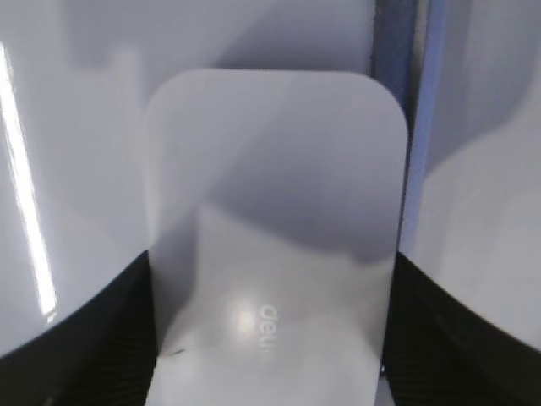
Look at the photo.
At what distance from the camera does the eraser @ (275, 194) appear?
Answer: Approximately 9.9 cm.
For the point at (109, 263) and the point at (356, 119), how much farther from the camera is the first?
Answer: Approximately 5.5 cm.
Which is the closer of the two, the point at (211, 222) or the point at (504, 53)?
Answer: The point at (211, 222).
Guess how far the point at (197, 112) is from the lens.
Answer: Approximately 9.5 cm.
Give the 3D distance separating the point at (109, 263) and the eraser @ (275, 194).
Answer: Approximately 8.2 cm.
